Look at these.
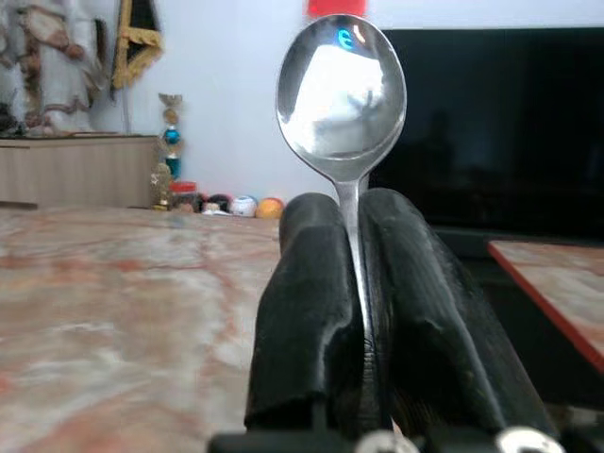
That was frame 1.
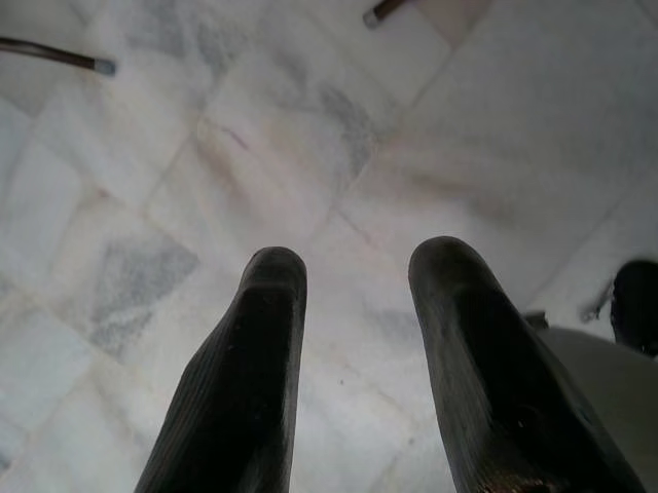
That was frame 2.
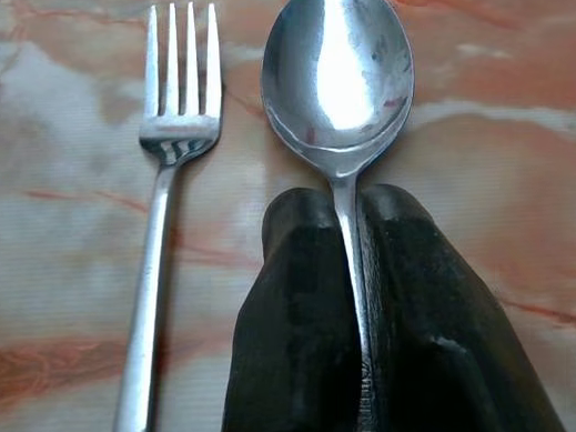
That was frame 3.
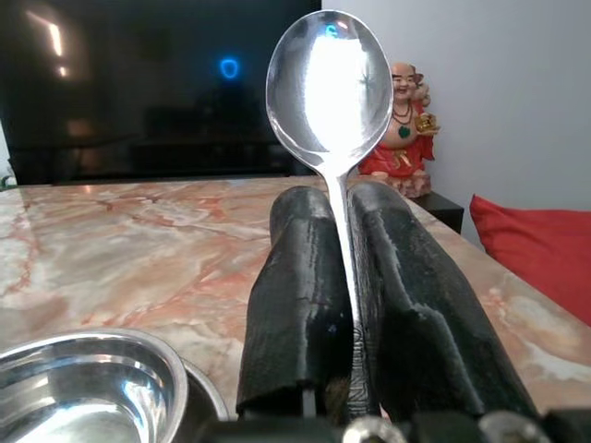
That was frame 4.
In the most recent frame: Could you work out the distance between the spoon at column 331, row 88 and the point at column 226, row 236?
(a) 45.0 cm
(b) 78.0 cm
(a)

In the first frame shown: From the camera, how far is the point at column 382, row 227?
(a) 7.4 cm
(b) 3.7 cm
(a)

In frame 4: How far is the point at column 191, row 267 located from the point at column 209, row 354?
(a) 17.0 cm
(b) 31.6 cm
(a)

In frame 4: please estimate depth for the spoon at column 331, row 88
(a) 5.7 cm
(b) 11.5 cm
(b)

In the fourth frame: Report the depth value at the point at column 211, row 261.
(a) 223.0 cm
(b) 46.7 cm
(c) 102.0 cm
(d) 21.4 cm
(b)

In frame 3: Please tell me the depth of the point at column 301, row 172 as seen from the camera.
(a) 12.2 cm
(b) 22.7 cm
(a)

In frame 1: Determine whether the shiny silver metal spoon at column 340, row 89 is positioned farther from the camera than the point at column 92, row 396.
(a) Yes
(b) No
(b)

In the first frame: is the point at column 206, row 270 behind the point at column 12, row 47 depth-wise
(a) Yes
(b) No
(b)

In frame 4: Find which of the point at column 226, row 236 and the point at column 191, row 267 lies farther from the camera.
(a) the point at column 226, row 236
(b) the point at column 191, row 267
(a)

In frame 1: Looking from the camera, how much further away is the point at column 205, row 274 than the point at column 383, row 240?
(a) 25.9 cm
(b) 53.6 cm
(b)

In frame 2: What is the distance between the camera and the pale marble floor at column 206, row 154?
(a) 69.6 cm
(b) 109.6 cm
(a)

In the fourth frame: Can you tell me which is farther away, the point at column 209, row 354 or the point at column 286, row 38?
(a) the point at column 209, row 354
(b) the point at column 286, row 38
(a)

